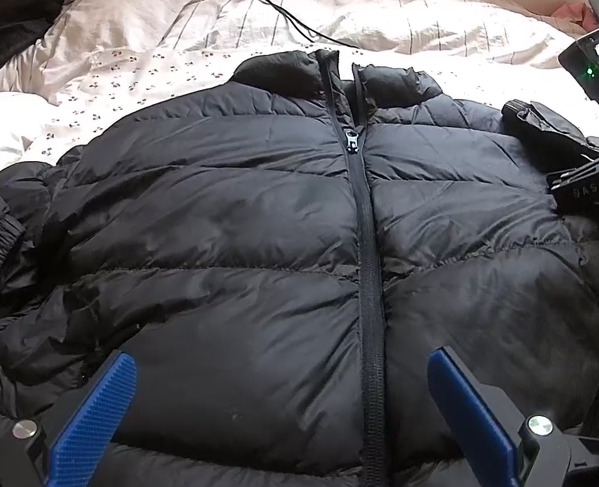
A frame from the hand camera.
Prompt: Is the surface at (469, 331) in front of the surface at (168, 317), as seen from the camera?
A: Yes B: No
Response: A: Yes

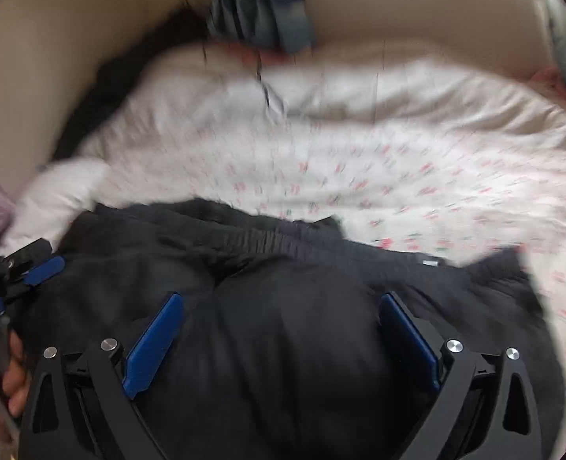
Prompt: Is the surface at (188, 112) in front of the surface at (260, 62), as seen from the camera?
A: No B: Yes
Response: B: Yes

